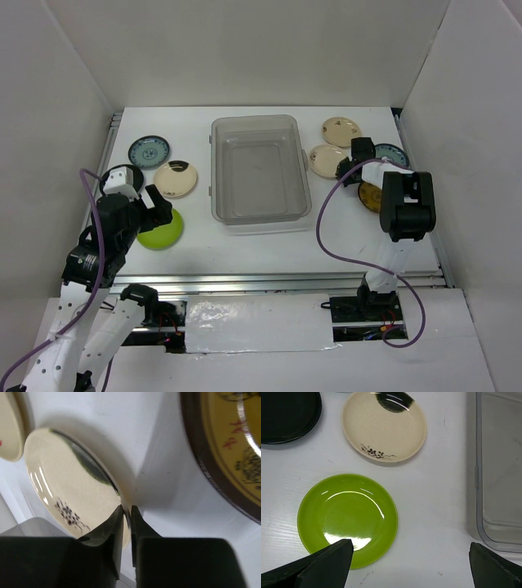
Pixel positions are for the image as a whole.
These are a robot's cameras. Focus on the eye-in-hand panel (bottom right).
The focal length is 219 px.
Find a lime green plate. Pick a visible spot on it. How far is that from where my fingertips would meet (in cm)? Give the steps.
Where the fingertips would meet: pixel (409, 545), depth ≈ 14.9 cm
Lime green plate: pixel (348, 516), depth ≈ 35.3 cm
Forward = object depth - fingertip depth = 35.3 - 14.9 = 20.4 cm
Right of the fingertips ≈ -10.6 cm
Down from the fingertips ≈ -2.4 cm
Total distance = √(forward² + right² + down²) = √(20.4² + (-10.6)² + (-2.4)²) = 23.1 cm
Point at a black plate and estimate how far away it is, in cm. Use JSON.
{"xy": [276, 413], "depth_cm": 34.6}
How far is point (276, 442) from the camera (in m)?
0.332
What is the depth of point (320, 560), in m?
0.104
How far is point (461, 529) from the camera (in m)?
0.404
